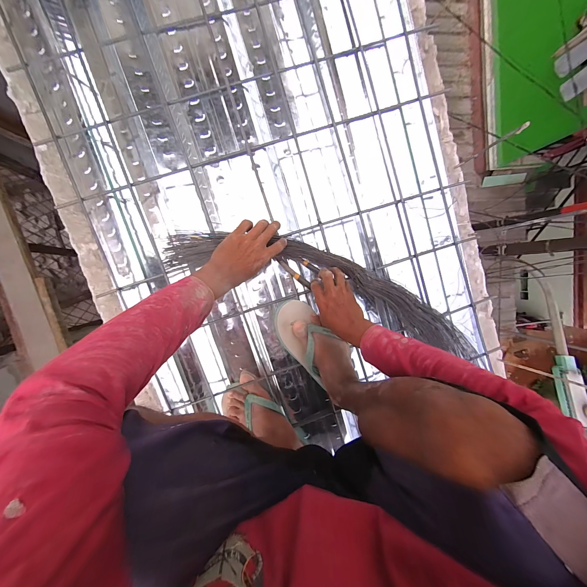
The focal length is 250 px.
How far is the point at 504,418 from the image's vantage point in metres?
0.192

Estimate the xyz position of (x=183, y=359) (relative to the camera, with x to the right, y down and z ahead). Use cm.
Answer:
(-28.5, 17.3, 64.1)

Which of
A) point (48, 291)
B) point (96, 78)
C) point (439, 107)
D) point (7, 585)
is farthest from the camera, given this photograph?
point (48, 291)

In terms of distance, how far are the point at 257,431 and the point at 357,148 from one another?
69.0 cm

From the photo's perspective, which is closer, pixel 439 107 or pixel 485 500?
pixel 485 500

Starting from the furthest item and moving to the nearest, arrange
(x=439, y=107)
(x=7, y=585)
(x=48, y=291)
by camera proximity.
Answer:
(x=48, y=291) > (x=439, y=107) > (x=7, y=585)

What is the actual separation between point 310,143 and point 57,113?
567mm

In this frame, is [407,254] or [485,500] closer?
[485,500]

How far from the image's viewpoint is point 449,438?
19.3cm

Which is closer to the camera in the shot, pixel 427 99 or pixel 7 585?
pixel 7 585

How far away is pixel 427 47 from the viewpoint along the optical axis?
0.620 meters

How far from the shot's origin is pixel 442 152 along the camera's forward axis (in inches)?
25.57

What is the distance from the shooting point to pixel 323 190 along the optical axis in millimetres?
679

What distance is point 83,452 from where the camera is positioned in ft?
0.591

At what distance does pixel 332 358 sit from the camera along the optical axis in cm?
54.6

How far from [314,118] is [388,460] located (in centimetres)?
74.7

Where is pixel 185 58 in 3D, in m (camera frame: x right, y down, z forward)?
(-0.229, -0.499, 0.523)

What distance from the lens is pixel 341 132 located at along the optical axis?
0.580m

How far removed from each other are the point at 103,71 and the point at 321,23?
0.505m

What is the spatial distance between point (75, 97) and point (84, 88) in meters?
0.034

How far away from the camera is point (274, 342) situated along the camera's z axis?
598 millimetres

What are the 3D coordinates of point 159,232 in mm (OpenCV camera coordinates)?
(-332, -151, 612)

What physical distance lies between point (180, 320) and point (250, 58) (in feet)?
2.065
